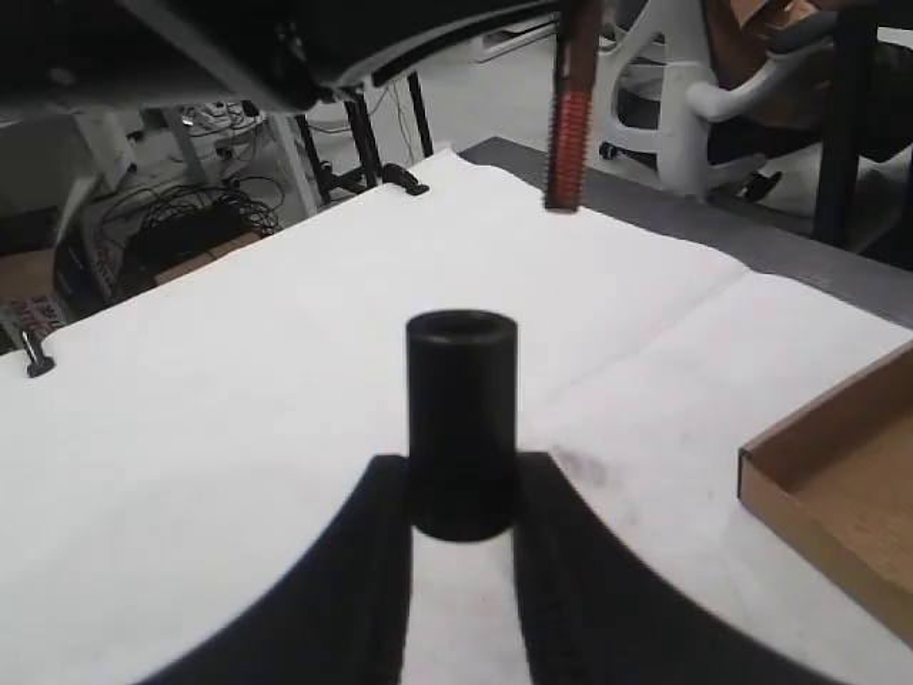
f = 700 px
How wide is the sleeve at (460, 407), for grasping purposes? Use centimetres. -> 1.7
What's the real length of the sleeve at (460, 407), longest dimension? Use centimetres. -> 3.7
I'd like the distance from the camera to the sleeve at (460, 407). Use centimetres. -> 10.8
